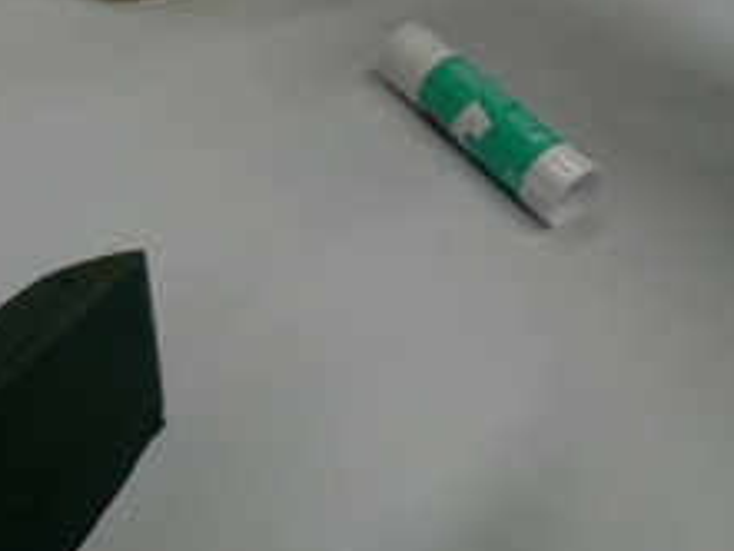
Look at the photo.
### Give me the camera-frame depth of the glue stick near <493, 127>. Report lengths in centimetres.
Estimated at 24.2 cm.

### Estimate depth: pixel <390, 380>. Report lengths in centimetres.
The camera is 18.7 cm from pixel <390, 380>.

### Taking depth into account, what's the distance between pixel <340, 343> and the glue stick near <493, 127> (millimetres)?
About 98 mm apart.

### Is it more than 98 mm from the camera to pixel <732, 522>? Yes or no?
Yes

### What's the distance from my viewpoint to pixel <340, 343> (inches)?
Pixel <340, 343> sits about 7.5 in away.

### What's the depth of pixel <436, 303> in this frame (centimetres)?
I'd say 20.8 cm.

